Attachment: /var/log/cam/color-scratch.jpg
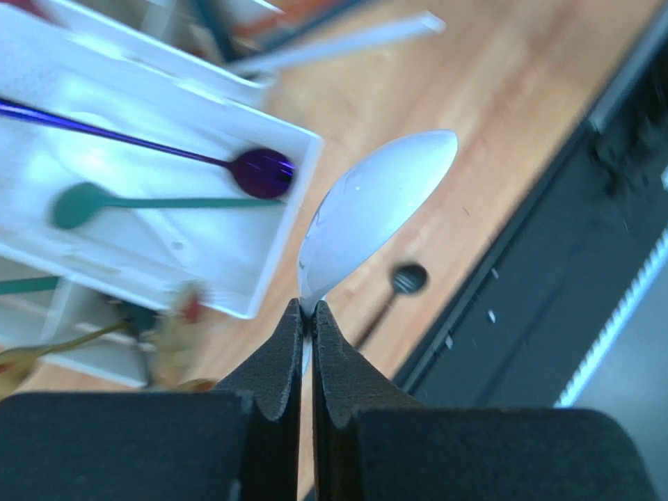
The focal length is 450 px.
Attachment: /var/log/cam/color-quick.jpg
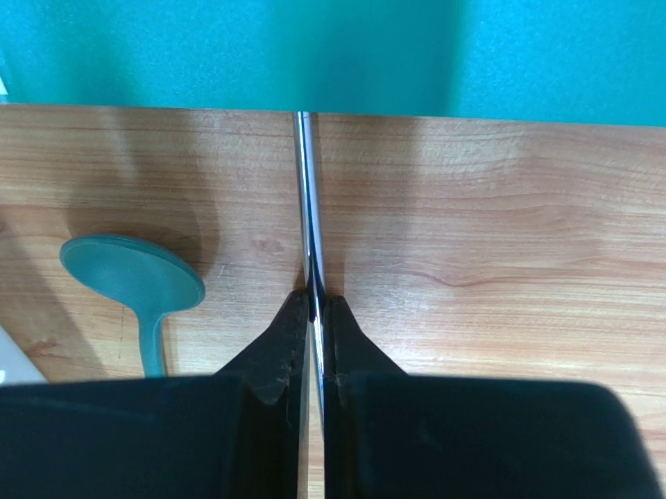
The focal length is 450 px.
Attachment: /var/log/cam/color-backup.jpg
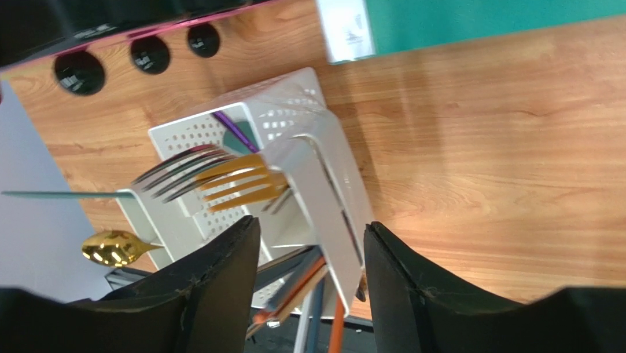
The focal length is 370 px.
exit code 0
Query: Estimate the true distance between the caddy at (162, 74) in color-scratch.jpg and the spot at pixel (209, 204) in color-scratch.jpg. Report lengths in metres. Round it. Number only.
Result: 0.11
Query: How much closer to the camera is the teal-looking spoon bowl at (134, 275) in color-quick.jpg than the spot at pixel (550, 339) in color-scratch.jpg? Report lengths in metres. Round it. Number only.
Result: 0.27
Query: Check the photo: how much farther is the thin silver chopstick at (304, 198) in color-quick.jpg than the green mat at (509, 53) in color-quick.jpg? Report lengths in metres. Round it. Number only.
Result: 0.04
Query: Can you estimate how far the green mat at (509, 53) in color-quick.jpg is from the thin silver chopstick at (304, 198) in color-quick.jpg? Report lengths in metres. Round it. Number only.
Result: 0.06
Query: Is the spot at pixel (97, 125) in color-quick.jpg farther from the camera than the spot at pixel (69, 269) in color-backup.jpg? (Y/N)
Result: N
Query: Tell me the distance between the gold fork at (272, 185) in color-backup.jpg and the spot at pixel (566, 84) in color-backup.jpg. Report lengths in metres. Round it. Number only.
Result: 0.21
